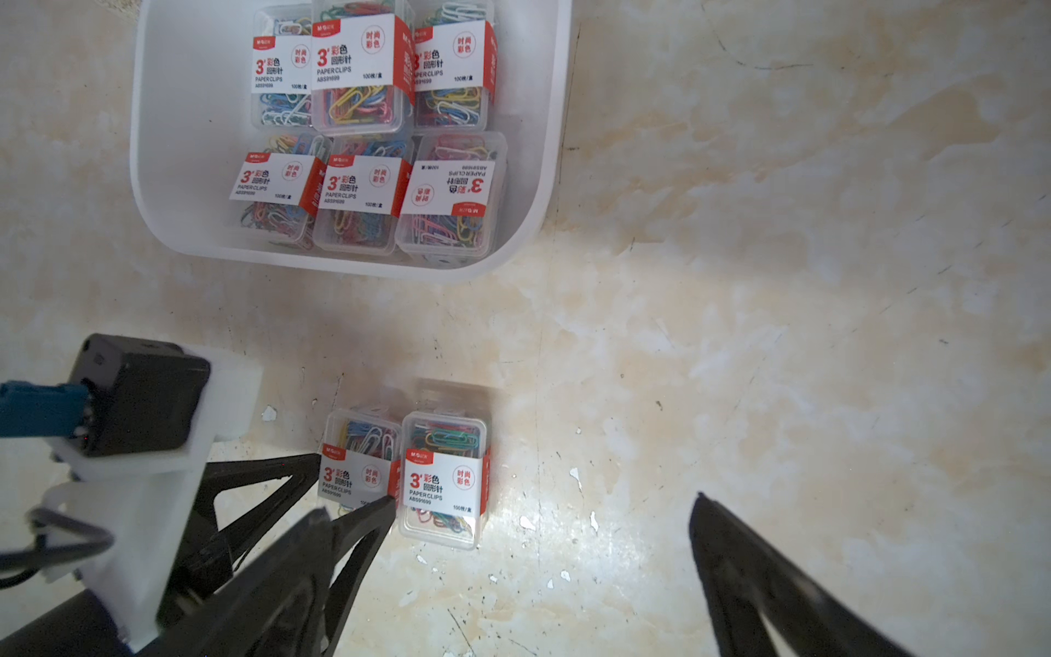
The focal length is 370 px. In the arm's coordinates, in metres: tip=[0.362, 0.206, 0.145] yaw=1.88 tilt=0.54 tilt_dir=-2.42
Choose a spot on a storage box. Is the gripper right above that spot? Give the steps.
Storage box: at (548, 143)
Where the gripper would land: (568, 416)
Error right in the image ≈ -0.002 m
Error up in the image ≈ 0.123 m
Image right, in the arm's axes = (cos(yaw), sin(yaw)) = (cos(1.88), sin(1.88)) = (-0.304, 0.953)
Image up, in the arm's axes = (-sin(yaw), cos(yaw)) = (-0.953, -0.304)
Move = error right × image right + error up × image up = -0.002 × (-0.304, 0.953) + 0.123 × (-0.953, -0.304) = (-0.117, -0.039) m
Goal = tip + move = (0.362, 0.206) + (-0.117, -0.039) = (0.245, 0.167) m
Length of the move = √((-0.117)² + (-0.039)²) = 0.123 m
Lined up (within 0.02 m)? 0.123 ≥ 0.02, so no
